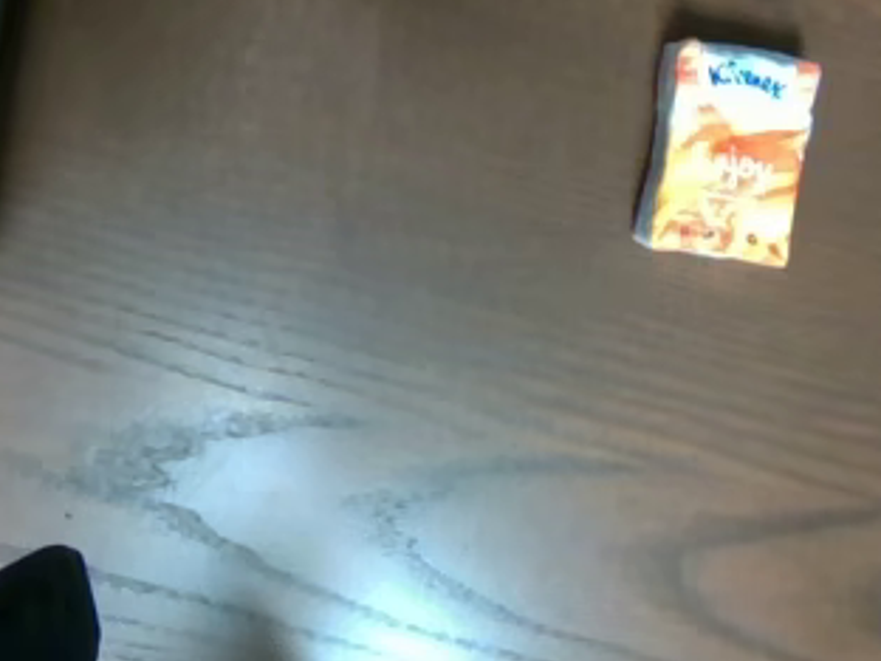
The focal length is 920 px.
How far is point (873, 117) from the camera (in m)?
0.351
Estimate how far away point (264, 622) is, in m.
0.337
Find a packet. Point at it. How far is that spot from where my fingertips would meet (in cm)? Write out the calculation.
Where the fingertips would meet: pixel (514, 603), depth ≈ 9.5 cm
Packet: pixel (738, 91), depth ≈ 30.9 cm
Ahead = object depth - fingertip depth = 30.9 - 9.5 = 21.4 cm
Right of the fingertips ≈ 7.3 cm
Down from the fingertips ≈ -9.7 cm
Distance = sqrt(ahead^2 + right^2 + down^2) = sqrt(21.4^2 + 7.3^2 + (-9.7)^2) = 24.6 cm
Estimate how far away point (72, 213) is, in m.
0.309
